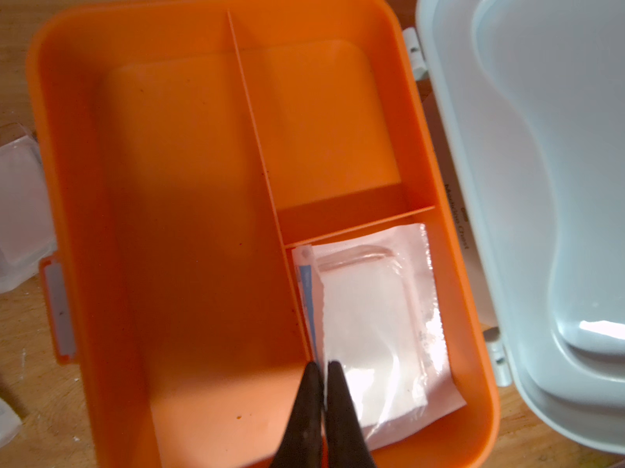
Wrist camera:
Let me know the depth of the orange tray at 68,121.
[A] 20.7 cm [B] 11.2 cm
[B]
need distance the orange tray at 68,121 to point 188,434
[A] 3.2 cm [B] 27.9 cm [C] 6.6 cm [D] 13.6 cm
[D]
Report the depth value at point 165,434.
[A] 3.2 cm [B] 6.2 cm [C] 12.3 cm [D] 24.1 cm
[C]
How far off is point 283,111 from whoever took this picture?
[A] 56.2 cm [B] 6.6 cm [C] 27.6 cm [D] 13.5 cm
[D]
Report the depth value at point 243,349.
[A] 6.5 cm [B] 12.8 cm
[B]
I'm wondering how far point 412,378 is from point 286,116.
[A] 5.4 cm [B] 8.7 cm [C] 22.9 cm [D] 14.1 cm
[D]
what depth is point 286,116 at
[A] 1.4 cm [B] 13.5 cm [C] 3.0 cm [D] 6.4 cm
[B]
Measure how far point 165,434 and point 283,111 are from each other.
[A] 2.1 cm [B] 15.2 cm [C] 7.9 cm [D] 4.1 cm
[B]
